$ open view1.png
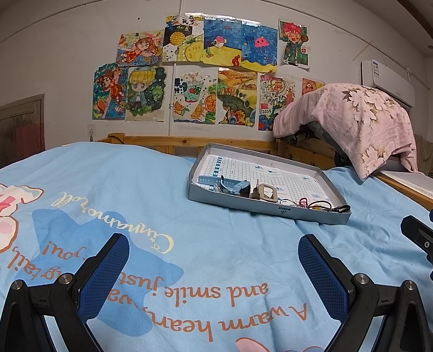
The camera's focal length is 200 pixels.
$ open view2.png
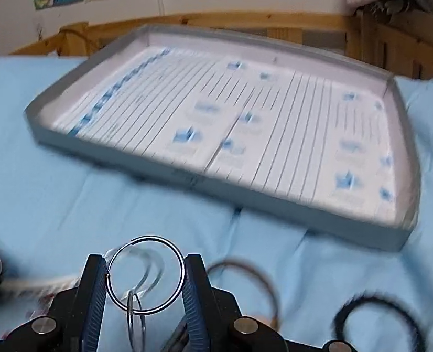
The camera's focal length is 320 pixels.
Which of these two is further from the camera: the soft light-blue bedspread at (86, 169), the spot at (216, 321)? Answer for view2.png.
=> the soft light-blue bedspread at (86, 169)
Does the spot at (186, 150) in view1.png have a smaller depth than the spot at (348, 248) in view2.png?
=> nope
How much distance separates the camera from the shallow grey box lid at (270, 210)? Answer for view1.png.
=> 36.8 cm
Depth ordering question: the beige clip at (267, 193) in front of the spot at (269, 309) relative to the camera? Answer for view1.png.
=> nope
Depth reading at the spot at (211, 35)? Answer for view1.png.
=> 107.4 cm
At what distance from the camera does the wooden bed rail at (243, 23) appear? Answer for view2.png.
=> 97.7 cm
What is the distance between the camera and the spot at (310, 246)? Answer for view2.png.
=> 21.6 cm
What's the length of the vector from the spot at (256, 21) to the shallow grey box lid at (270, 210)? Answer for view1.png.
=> 132.4 cm
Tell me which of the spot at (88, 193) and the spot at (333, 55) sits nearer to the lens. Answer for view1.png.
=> the spot at (88, 193)
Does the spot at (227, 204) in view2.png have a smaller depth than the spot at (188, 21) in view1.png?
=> yep
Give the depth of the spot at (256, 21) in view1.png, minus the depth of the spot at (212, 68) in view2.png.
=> 68.8 cm
